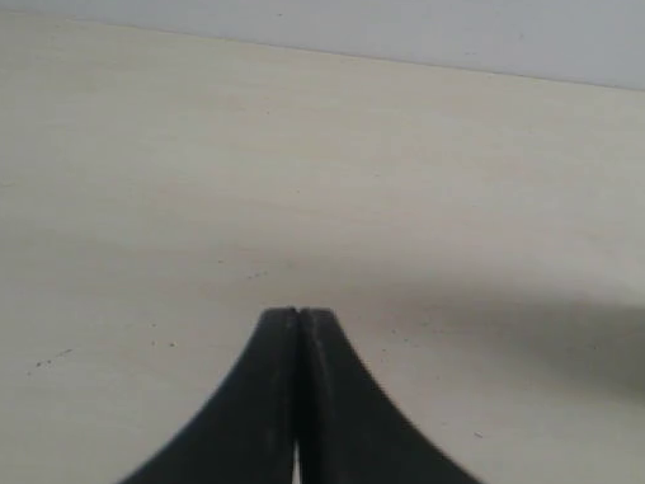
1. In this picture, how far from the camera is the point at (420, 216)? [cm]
45.6
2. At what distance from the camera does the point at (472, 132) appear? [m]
0.567
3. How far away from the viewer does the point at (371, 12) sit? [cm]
63.5
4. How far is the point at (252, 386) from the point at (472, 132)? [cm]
51.4
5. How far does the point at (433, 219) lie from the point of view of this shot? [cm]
45.7
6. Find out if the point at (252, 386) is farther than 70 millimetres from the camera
Yes
